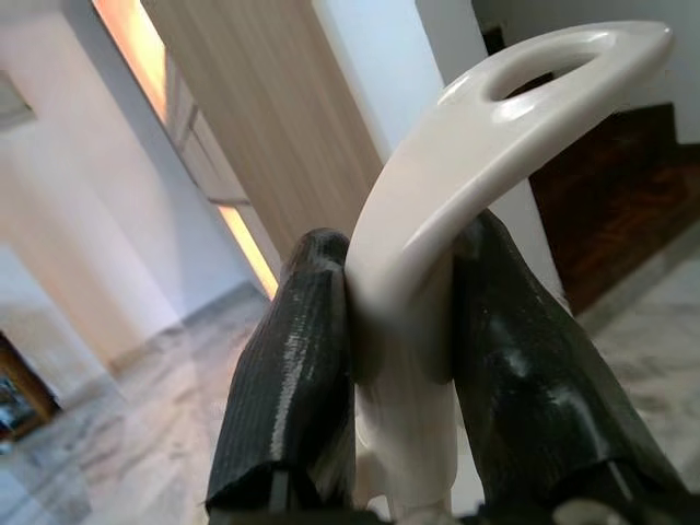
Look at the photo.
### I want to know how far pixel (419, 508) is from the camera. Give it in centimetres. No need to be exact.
10 cm

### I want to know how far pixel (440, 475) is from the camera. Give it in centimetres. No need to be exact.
10 cm

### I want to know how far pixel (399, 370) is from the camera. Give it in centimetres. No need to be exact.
8 cm

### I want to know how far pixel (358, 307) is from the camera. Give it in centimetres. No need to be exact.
7 cm

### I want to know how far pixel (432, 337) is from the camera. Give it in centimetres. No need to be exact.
7 cm

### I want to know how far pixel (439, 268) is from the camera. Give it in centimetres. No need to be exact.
6 cm

